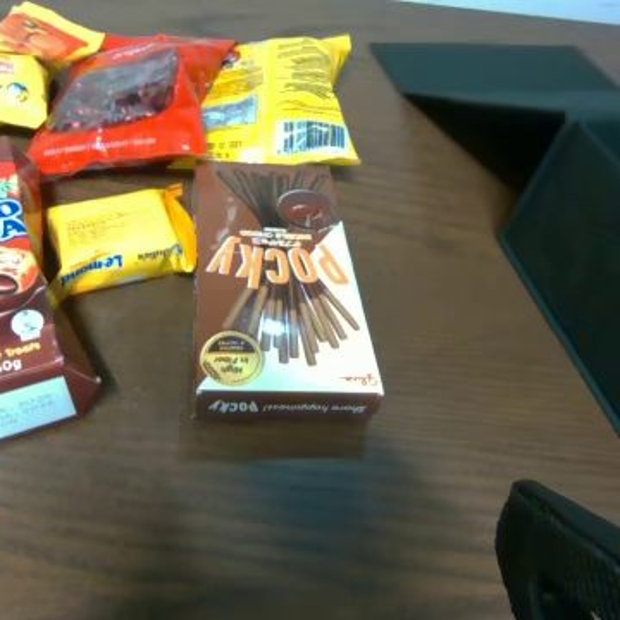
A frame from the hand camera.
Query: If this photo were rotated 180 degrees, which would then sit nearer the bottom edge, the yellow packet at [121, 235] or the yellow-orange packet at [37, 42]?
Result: the yellow-orange packet
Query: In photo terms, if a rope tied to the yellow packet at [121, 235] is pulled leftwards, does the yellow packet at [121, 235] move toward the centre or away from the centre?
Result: away from the centre
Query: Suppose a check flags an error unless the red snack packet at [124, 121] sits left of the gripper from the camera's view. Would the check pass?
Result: yes
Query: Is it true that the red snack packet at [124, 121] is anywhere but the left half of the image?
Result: no
